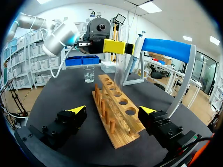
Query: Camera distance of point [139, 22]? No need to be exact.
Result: ~215 cm
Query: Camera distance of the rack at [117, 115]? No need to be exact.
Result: ~20 cm
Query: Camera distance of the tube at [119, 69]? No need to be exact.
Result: ~16 cm
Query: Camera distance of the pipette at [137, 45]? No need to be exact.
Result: ~29 cm
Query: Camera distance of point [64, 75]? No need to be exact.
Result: ~47 cm
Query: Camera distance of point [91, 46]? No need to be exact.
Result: ~16 cm
